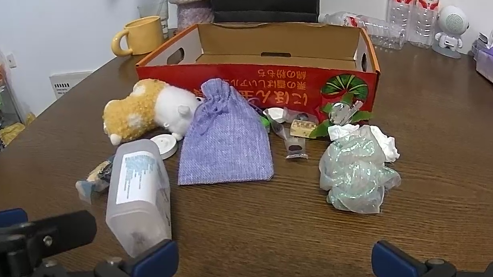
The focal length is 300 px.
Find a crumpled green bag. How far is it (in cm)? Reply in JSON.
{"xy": [356, 176], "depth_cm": 23.8}
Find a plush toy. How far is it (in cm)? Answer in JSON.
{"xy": [148, 114], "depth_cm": 34.1}
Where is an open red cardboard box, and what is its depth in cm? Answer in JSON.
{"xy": [239, 84], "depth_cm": 36.8}
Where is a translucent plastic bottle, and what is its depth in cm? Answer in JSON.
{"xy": [138, 188], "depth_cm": 20.1}
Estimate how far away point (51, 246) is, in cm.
10.3
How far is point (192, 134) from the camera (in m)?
0.320
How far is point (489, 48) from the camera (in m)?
0.482
